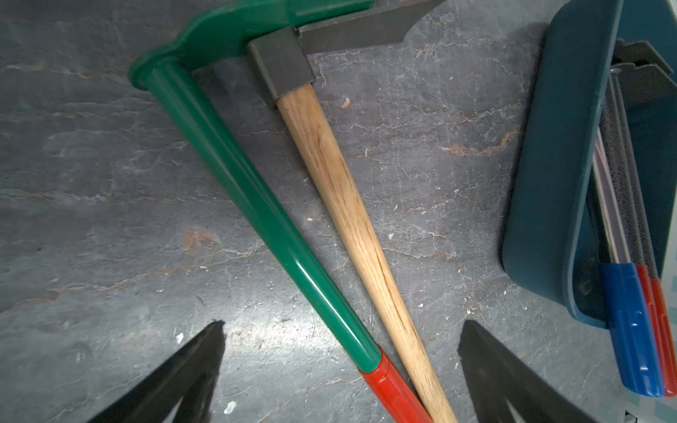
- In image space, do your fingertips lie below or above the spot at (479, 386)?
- In the photo, the fingertips are above the spot at (479, 386).
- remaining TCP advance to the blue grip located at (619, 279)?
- The fingertips would come level with the blue grip located at (619, 279) after a forward move of 112 mm.
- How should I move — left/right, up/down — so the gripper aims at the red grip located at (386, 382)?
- Relative to where the gripper currently aims, the red grip located at (386, 382) lies 36 mm right and 113 mm down.
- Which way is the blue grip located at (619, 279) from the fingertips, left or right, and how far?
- To line the gripper up with the blue grip located at (619, 279), it needs to move 273 mm right.
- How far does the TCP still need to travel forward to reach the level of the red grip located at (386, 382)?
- Along the tool axis, the red grip located at (386, 382) sits beyond the tool tip by 45 mm.
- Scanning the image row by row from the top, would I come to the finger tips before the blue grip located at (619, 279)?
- No.
